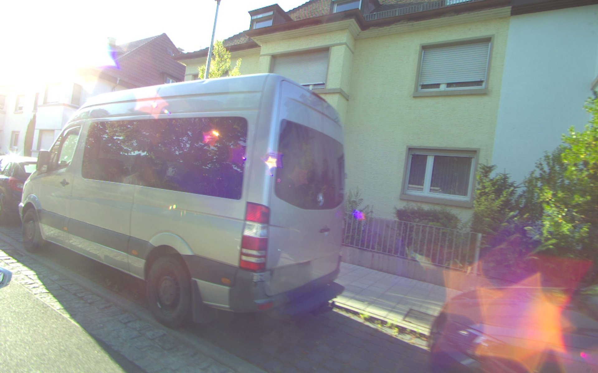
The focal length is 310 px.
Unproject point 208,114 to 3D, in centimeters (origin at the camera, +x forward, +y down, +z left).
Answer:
(310, -78, 92)

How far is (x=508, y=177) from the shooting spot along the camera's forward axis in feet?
26.1

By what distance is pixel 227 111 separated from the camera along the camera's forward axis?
305 cm

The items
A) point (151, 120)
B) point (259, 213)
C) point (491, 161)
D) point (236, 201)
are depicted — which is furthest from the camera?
point (491, 161)

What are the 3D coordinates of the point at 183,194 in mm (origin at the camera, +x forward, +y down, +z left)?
(3122, -5, 1184)

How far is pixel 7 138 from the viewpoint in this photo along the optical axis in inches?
1067

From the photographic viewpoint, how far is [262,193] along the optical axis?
8.78 ft

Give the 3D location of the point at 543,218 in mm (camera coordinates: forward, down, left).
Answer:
(6482, 473, -5129)

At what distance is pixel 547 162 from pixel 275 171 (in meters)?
6.61

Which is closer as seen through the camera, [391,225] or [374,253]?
[374,253]

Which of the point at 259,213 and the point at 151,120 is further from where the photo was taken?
the point at 151,120

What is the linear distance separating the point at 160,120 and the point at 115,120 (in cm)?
95

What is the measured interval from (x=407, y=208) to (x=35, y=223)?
7457mm

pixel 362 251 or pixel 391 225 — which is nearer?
pixel 362 251

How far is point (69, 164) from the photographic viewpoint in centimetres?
442

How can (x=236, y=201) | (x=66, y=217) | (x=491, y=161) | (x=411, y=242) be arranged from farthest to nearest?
(x=491, y=161) > (x=411, y=242) > (x=66, y=217) > (x=236, y=201)

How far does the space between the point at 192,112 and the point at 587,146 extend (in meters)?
6.12

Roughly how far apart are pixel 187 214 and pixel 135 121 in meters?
1.59

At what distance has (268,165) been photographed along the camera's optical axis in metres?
2.69

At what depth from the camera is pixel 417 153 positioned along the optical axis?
30.6 ft

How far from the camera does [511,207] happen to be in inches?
254

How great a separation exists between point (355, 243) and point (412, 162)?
4078 millimetres

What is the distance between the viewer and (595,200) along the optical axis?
4.76 metres
